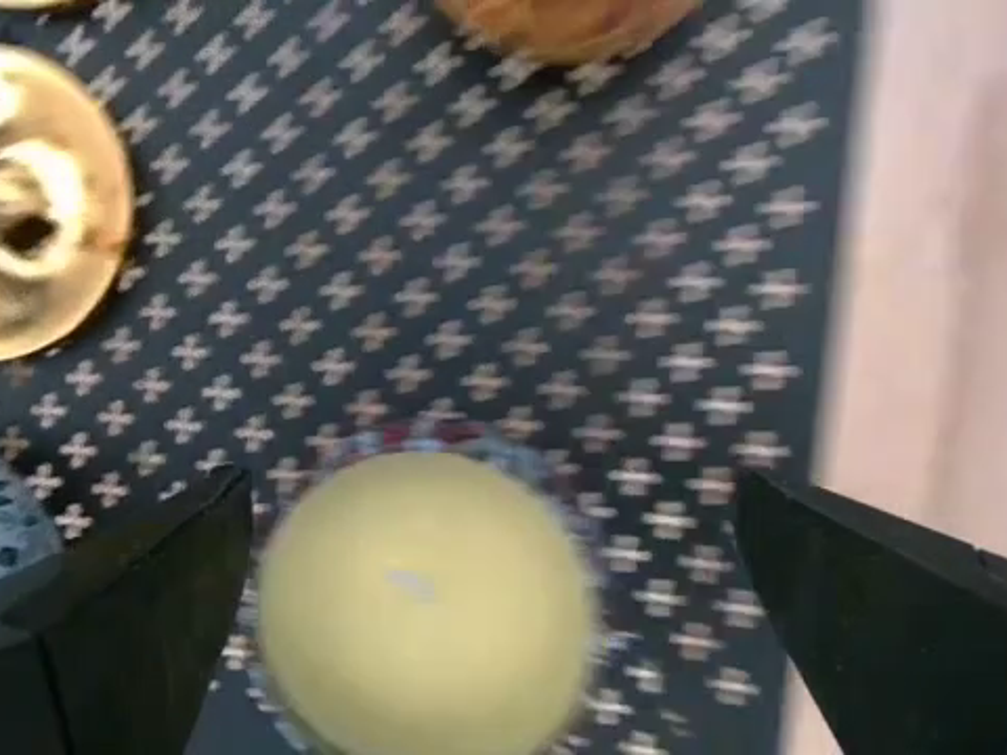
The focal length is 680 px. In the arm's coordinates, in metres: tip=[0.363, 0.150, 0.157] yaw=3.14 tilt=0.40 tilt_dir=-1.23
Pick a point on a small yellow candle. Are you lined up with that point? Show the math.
Small yellow candle: at (418, 598)
Spot straight below the gripper: (502, 502)
Offset right in the image ≈ -0.014 m
Offset up in the image ≈ -0.015 m
Image right, in the arm's axes = (cos(yaw), sin(yaw)) = (cos(3.14), sin(3.14)) = (-1.000, 0.002)
Image up, in the arm's axes = (-sin(yaw), cos(yaw)) = (-0.002, -1.000)
Move = offset right × image right + offset up × image up = -0.014 × (-1.000, 0.002) + (-0.015) × (-0.002, -1.000) = (0.014, 0.015) m
Goal = tip + move = (0.363, 0.150) + (0.014, 0.015) = (0.377, 0.165) m
Distance to move = √(0.014² + 0.015²) = 0.021 m
Lined up (within 0.02 m)? 0.021 ≥ 0.02, so no
